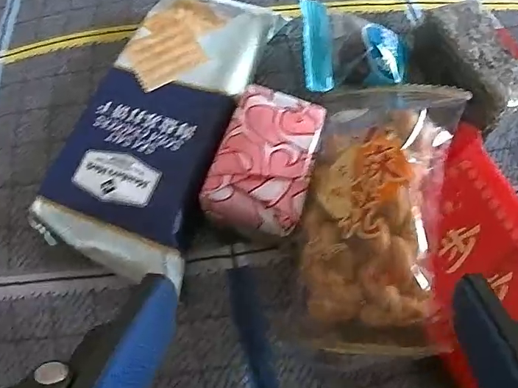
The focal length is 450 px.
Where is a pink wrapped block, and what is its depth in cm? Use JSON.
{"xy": [264, 162], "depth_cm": 14.0}
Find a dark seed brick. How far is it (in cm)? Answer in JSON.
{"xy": [466, 66], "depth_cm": 17.2}
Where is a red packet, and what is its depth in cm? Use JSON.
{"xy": [503, 250], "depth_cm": 13.9}
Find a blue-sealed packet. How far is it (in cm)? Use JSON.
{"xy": [356, 51], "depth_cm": 17.0}
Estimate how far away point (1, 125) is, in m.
0.16
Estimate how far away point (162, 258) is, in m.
0.13
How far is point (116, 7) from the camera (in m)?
0.19
